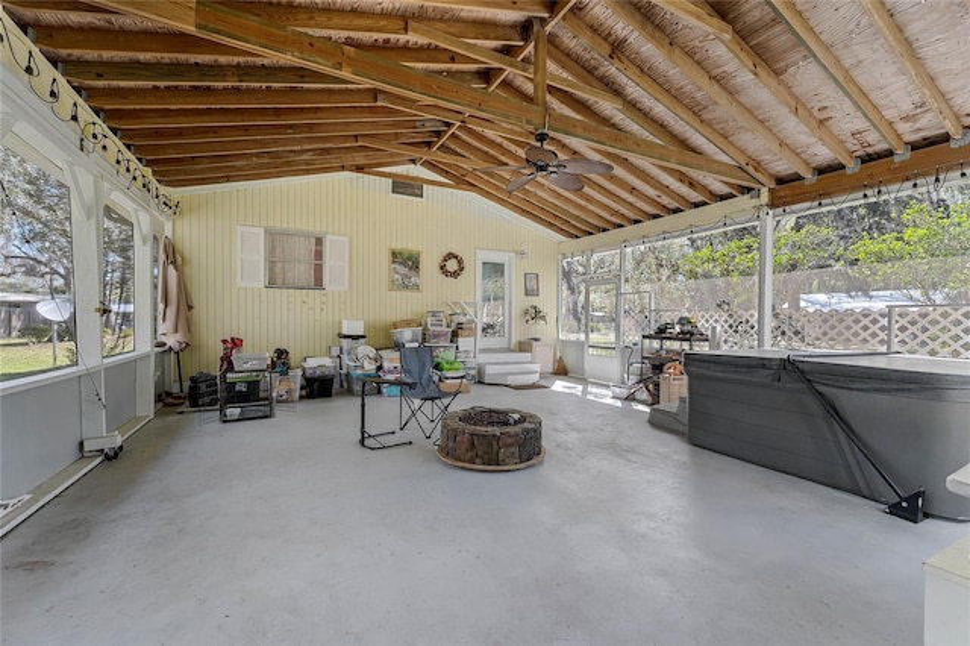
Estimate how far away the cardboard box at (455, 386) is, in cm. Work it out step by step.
Edge pixels: (439, 386), (471, 386)
Real size ≈ 32.9 cm
Apparent size = 471 - 439 = 32 px
Focal length ≈ 430 px
Depth = focal length × real size / apparent size = 430 × 32.9 / 32 = 442.1 cm
